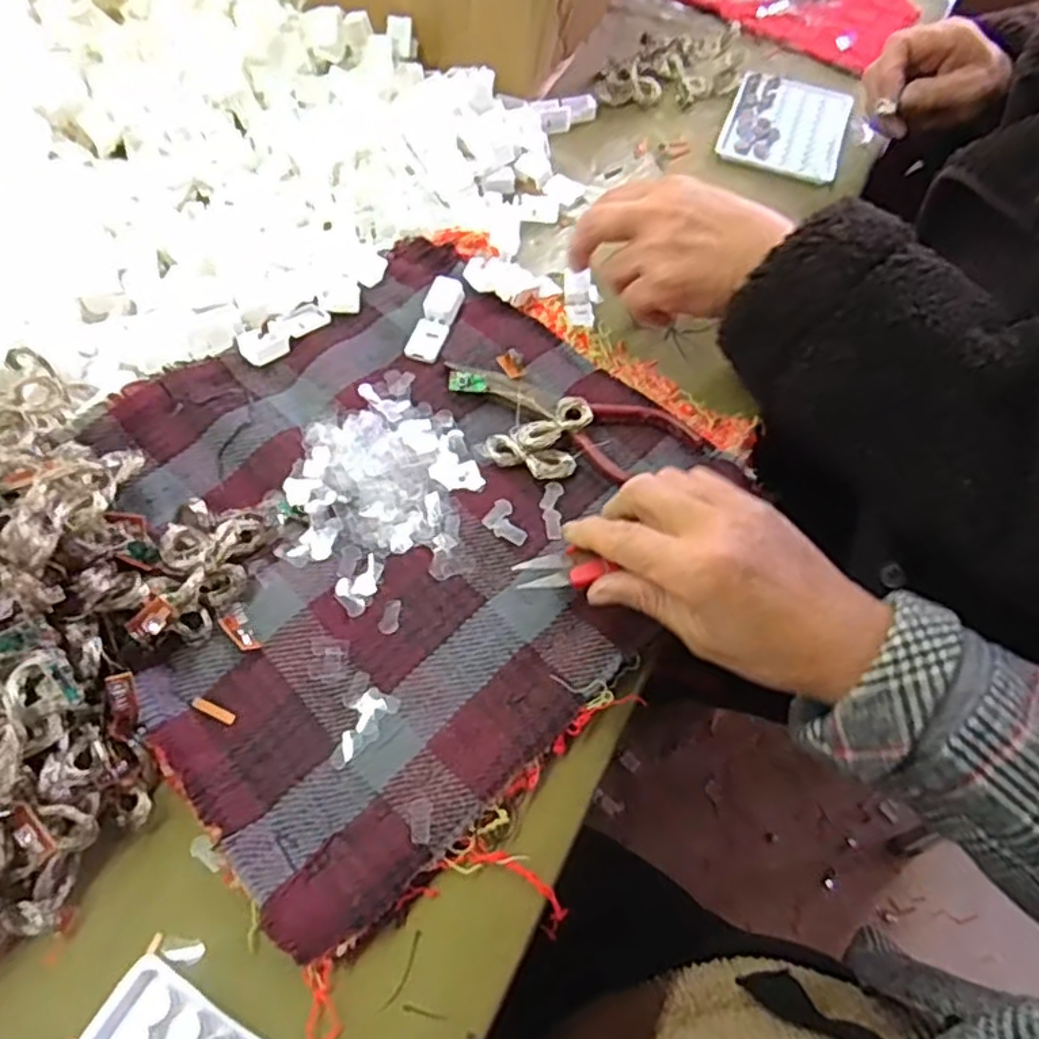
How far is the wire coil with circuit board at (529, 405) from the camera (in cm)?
44.5
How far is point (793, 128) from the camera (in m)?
0.643
